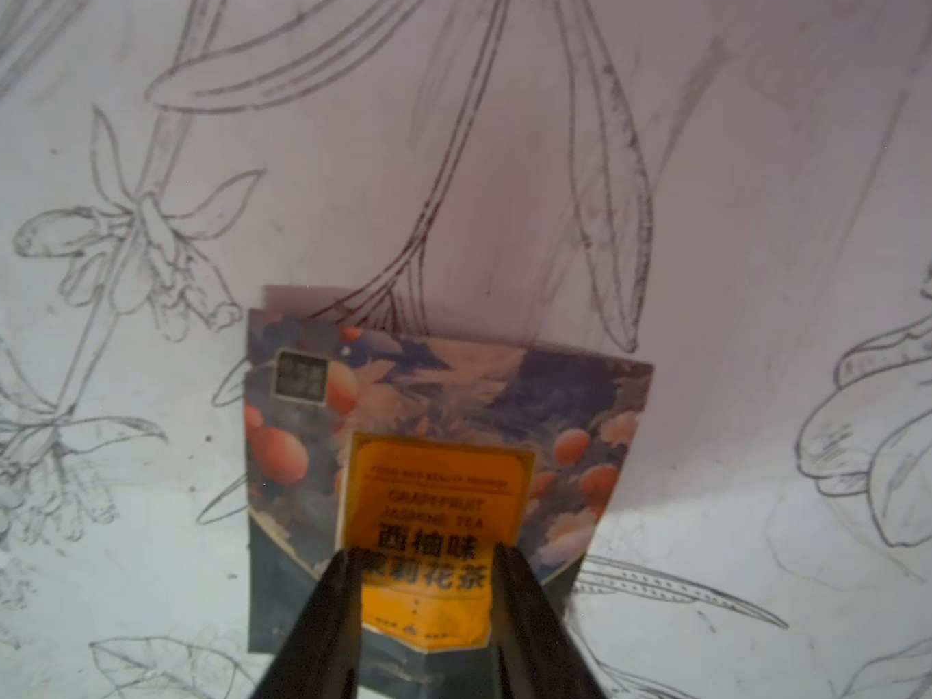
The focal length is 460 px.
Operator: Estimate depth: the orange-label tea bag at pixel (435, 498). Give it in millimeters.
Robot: roughly 89 mm
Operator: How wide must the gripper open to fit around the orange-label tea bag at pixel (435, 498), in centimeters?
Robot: roughly 3.1 cm
